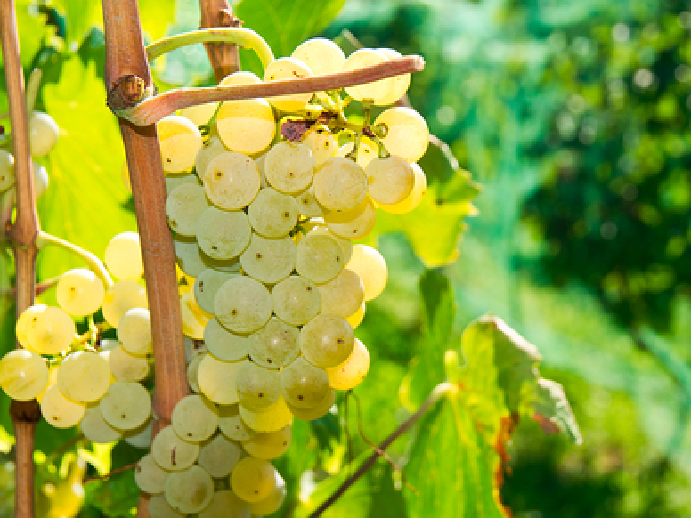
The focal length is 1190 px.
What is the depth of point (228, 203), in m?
0.340
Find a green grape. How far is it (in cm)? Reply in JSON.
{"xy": [246, 125], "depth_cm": 33.6}
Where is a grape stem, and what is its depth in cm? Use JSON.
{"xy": [250, 91], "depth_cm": 30.0}
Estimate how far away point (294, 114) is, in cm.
34.0
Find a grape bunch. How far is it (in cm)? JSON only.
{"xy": [271, 285], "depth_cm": 35.4}
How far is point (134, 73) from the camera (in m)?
0.320
